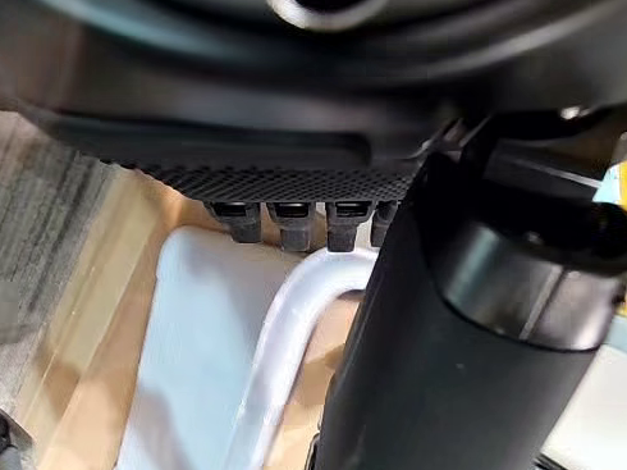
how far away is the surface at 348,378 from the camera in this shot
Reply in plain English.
About 0.073 m from the camera.
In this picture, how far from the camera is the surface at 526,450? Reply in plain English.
Somewhere near 0.062 m.
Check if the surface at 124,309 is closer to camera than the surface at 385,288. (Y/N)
N
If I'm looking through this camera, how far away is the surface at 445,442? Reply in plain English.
I'd estimate 0.063 m.
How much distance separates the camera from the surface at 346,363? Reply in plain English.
Approximately 0.075 m.
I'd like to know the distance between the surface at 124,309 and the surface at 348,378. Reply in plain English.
The distance is about 0.481 m.
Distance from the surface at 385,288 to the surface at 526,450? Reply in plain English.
roughly 0.037 m
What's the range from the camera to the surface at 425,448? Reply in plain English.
Maybe 0.065 m.
